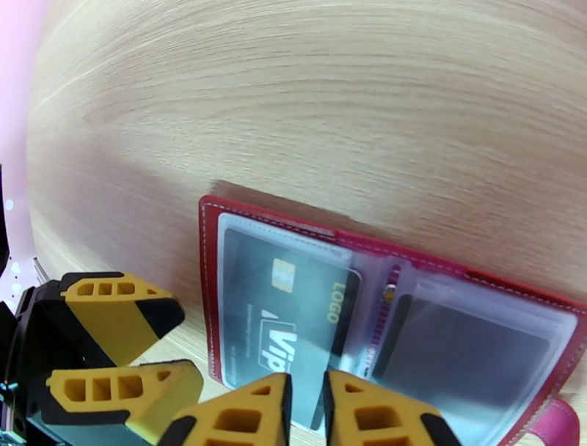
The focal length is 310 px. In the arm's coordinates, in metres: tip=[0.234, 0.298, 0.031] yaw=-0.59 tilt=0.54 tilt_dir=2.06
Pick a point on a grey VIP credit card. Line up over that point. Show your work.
Grey VIP credit card: at (288, 302)
Spot straight below the gripper: (333, 357)
Gap right in the image ≈ -0.018 m
Gap up in the image ≈ 0.019 m
Image right, in the arm's axes = (cos(yaw), sin(yaw)) = (cos(-0.59), sin(-0.59)) = (0.831, -0.556)
Image up, in the arm's axes = (-sin(yaw), cos(yaw)) = (0.556, 0.831)
Move = gap right × image right + gap up × image up = -0.018 × (0.831, -0.556) + 0.019 × (0.556, 0.831) = (-0.004, 0.026) m
Target = tip + move = (0.234, 0.298) + (-0.004, 0.026) = (0.230, 0.324) m
Length of the move = √((-0.004)² + 0.026²) = 0.026 m
Lined up to begin with (within 0.02 m)? 0.026 ≥ 0.02, so no
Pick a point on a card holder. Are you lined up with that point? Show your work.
Card holder: at (475, 344)
Spot straight below the gripper: (333, 357)
Gap right in the image ≈ 0.047 m
Gap up in the image ≈ 0.017 m
Image right, in the arm's axes = (cos(yaw), sin(yaw)) = (cos(-0.59), sin(-0.59)) = (0.831, -0.556)
Image up, in the arm's axes = (-sin(yaw), cos(yaw)) = (0.556, 0.831)
Move = gap right × image right + gap up × image up = 0.047 × (0.831, -0.556) + 0.017 × (0.556, 0.831) = (0.049, -0.012) m
Target = tip + move = (0.234, 0.298) + (0.049, -0.012) = (0.283, 0.286) m
Length of the move = √(0.049² + (-0.012)²) = 0.050 m
Lined up (within 0.02 m)? 0.050 ≥ 0.02, so no
